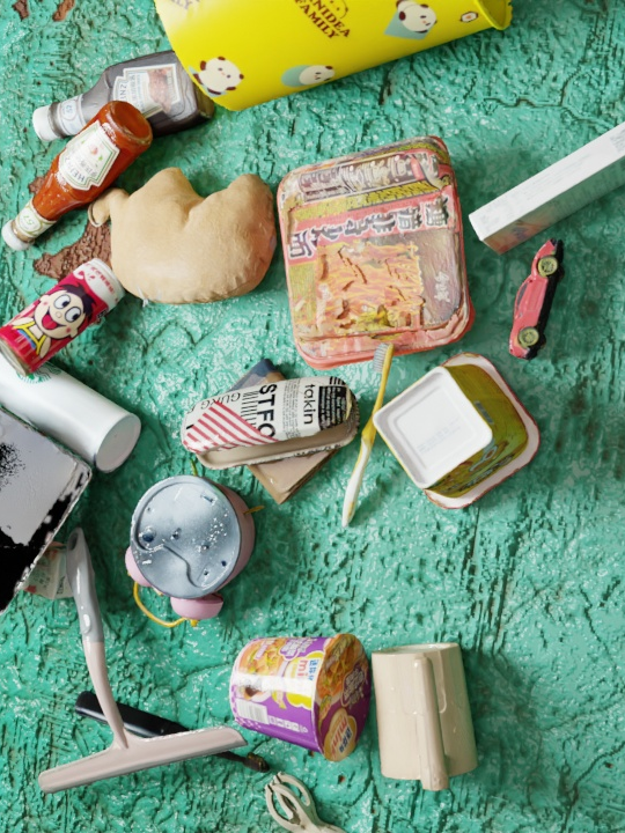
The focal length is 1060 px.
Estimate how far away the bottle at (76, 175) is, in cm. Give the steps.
Edges: (140, 110), (6, 245)
True size: about 19.2 cm
Size in the image = sqrt((140 - 6)^2 + (245 - 110)^2) = 190 px
Distance from the camera = focal length * true size / size in the image = 1060 * 19.2 / 190 = 107.1 cm
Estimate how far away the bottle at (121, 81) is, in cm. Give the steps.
Edges: (33, 127), (196, 86)
True size: about 17.2 cm
Size in the image = sqrt((196 - 33)^2 + (127 - 86)^2) = 168 px
Distance from the camera = focal length * true size / size in the image = 1060 * 17.2 / 168 = 108.5 cm
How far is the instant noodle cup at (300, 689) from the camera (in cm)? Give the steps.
Edges: (229, 696), (369, 696)
True size: about 12.6 cm
Size in the image = 369 - 229 = 140 px
Distance from the camera = focal length * true size / size in the image = 1060 * 12.6 / 140 = 95.4 cm
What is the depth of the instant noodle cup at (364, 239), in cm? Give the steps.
Edges: (365, 150), (402, 353)
True size: about 18.6 cm
Size in the image = sqrt((402 - 365)^2 + (353 - 150)^2) = 206 px
Distance from the camera = focal length * true size / size in the image = 1060 * 18.6 / 206 = 95.7 cm
